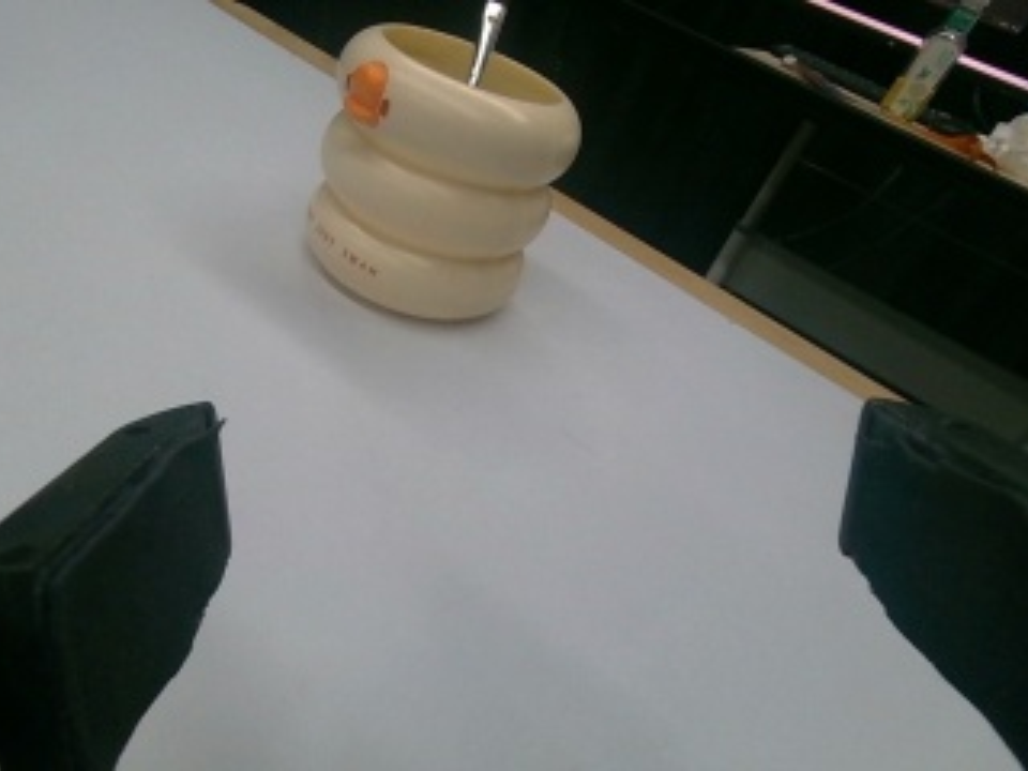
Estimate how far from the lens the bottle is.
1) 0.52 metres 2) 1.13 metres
2
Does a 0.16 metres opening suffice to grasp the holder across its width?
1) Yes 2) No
1
